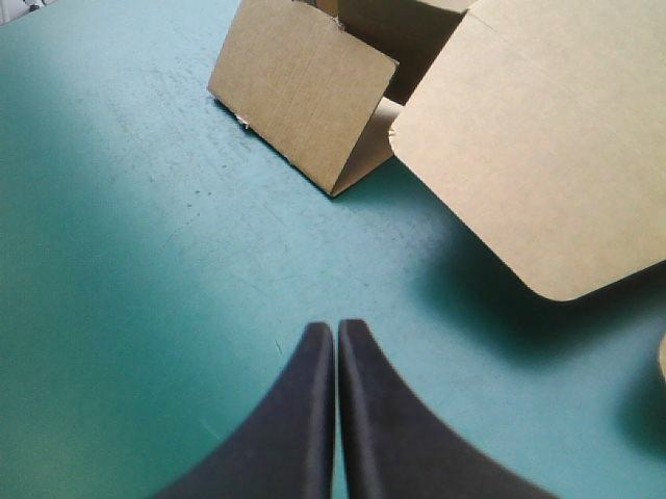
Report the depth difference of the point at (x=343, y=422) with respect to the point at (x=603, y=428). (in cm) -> -14.4 cm.
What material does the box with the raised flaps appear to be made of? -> The box appears to be made of brown cardboard.
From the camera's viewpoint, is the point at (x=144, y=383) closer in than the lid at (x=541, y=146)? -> No.
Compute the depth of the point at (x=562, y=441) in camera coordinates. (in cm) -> 24.4 cm.
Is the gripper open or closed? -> Closed, or very nearly so
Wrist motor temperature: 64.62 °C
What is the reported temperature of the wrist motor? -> 64.62 °C
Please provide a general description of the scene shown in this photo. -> A smooth blue-green surface fills most of the view, with an open brown box and its flaps towards the top and right. Two dark, tapering gripper fingers extend upward from the bottom edge. Part of another tan object is visible at the right edge.
